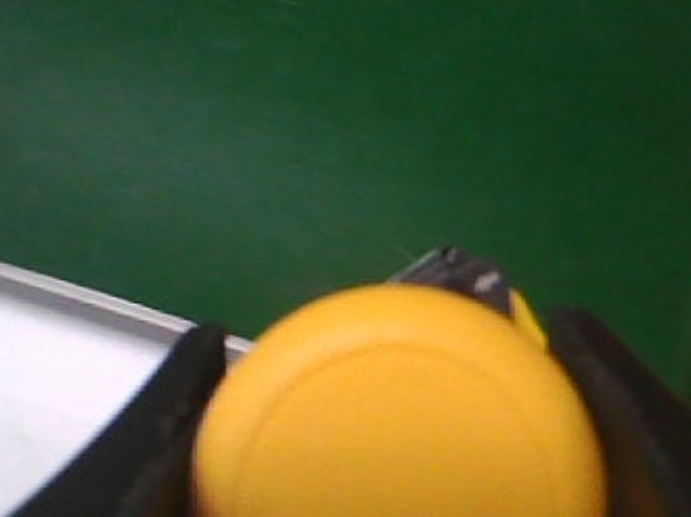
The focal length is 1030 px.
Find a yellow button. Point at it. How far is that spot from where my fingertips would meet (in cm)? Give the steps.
Where the fingertips would meet: at (405, 401), depth ≈ 11.7 cm
Yellow button: at (400, 488), depth ≈ 8.5 cm
Ahead = object depth - fingertip depth = 8.5 - 11.7 = -3.2 cm
Right of the fingertips ≈ -0.1 cm
Down from the fingertips ≈ -0.1 cm
Total distance = sqrt(ahead^2 + right^2 + down^2) = sqrt((-3.2)^2 + (-0.1)^2 + (-0.1)^2) = 3.2 cm
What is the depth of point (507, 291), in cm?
16.3
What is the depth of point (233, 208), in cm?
27.8
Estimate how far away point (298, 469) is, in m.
0.086
